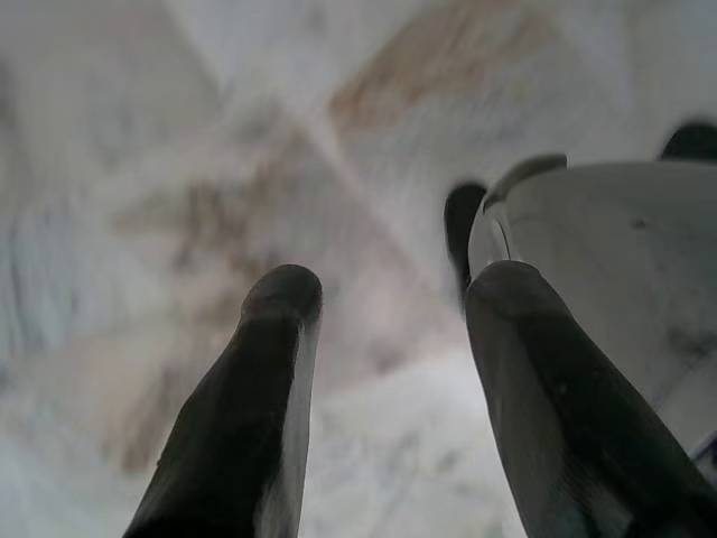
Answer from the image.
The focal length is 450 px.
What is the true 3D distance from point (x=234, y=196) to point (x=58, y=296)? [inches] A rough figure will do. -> 12 in.
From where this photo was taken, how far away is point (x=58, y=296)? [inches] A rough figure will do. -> 26 in.
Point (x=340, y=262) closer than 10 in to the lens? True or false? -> False.
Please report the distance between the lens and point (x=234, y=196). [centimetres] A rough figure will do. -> 60 cm.
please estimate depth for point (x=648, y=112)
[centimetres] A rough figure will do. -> 53 cm.
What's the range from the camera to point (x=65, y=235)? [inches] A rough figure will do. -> 25 in.
